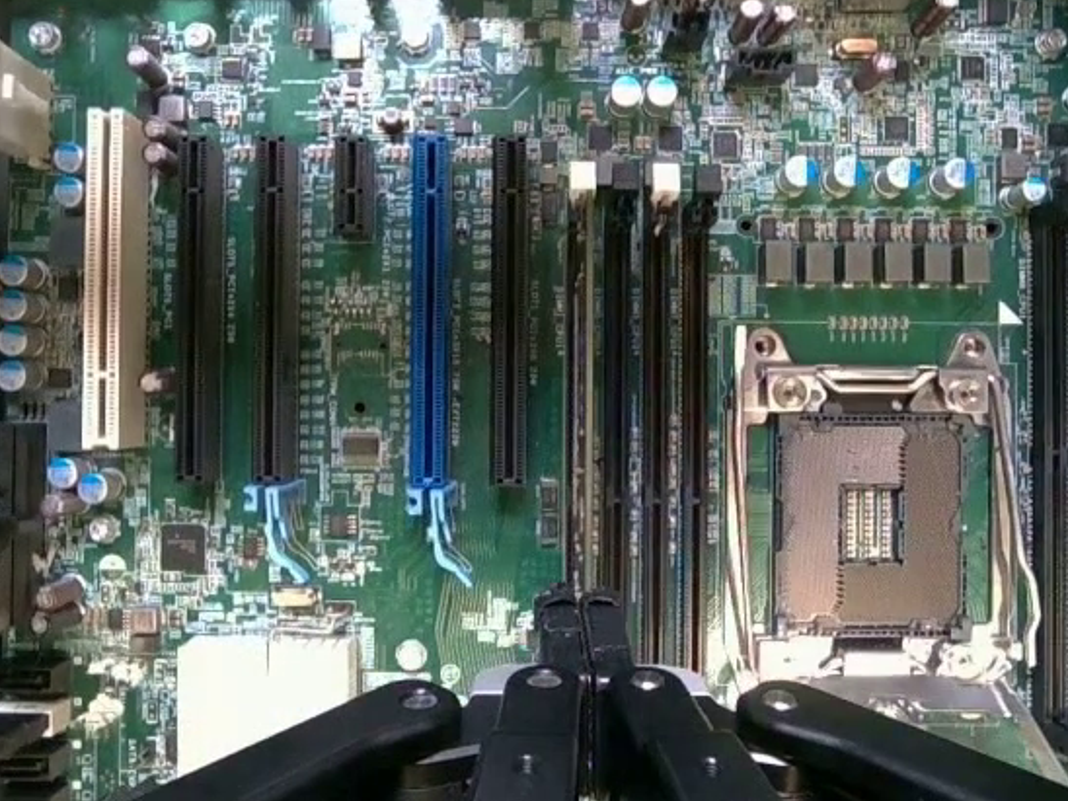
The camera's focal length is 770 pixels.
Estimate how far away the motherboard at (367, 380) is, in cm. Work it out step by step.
Physical size ≈ 27.1 cm
Opposite edges: (11, 396), (1029, 352)
Size in pixels = √((1029 − 11)² + (396 − 352)²) = 1019 px
Distance = focal length × physical size ÷ size in pixels = 770 × 27.1 ÷ 1019 = 20.5 cm
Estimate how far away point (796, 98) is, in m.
0.20
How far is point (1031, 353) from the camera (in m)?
0.20
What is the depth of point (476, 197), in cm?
20.5
